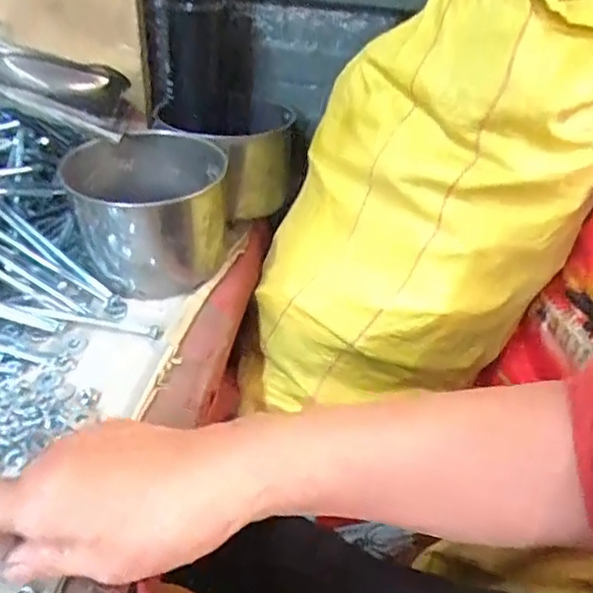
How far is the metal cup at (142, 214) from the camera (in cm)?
54.1
